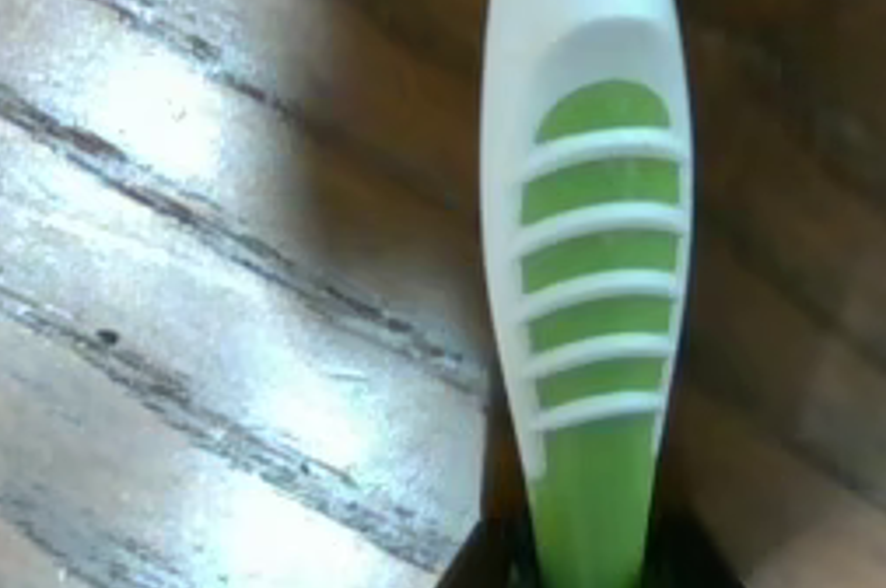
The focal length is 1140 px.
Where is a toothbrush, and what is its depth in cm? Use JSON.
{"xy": [583, 96], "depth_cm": 7.5}
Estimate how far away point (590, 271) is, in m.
0.079
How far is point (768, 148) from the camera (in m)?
0.082
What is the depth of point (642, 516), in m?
0.086
